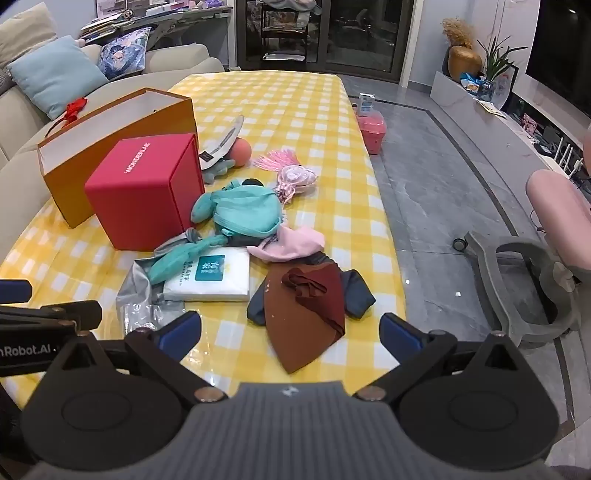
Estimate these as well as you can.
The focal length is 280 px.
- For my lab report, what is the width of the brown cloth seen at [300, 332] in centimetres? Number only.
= 8.2
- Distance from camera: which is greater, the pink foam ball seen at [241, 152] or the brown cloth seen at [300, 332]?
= pink foam ball
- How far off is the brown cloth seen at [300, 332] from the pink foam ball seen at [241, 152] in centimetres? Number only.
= 31.9
